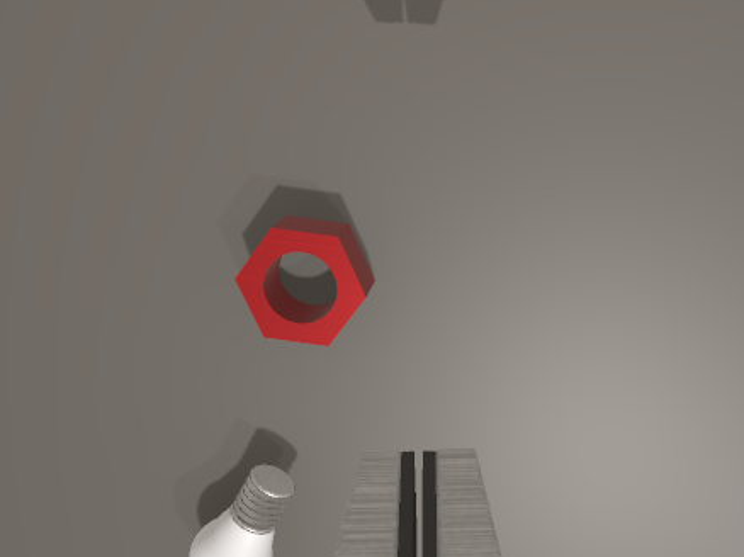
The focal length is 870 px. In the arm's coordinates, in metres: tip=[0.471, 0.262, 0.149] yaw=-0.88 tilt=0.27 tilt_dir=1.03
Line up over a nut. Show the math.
Nut: at (291, 311)
Where the gripper would land: (468, 253)
Offset right in the picture ≈ -0.041 m
Offset up in the picture ≈ -0.012 m
Picture right, in the arm's axes = (cos(yaw), sin(yaw)) = (cos(-0.88), sin(-0.88)) = (0.637, -0.771)
Picture up, in the arm's axes = (-sin(yaw), cos(yaw)) = (0.771, 0.637)
Move = offset right × picture right + offset up × picture up = -0.041 × (0.637, -0.771) + (-0.012) × (0.771, 0.637) = (-0.035, 0.024) m
Target = tip + move = (0.471, 0.262) + (-0.035, 0.024) = (0.436, 0.286) m
Length of the move = √((-0.035)² + 0.024²) = 0.042 m
Lined up before moving (within 0.02 m)? 0.042 ≥ 0.02, so no
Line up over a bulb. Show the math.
Bulb: at (242, 537)
Where the gripper would land: (468, 253)
Offset right in the picture ≈ -0.053 m
Offset up in the picture ≈ -0.066 m
Picture right, in the arm's axes = (cos(yaw), sin(yaw)) = (cos(-0.88), sin(-0.88)) = (0.637, -0.771)
Picture up, in the arm's axes = (-sin(yaw), cos(yaw)) = (0.771, 0.637)
Move = offset right × picture right + offset up × picture up = -0.053 × (0.637, -0.771) + (-0.066) × (0.771, 0.637) = (-0.085, -0.001) m
Target = tip + move = (0.471, 0.262) + (-0.085, -0.001) = (0.386, 0.261) m
Length of the move = √((-0.085)² + (-0.001)²) = 0.085 m
Lined up before moving (within 0.02 m)? 0.085 ≥ 0.02, so no
